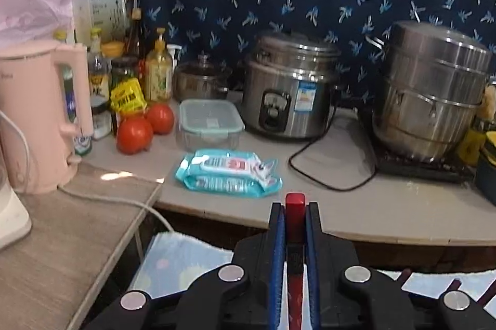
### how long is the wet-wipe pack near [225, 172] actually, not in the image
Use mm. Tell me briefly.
Looks like 202 mm.

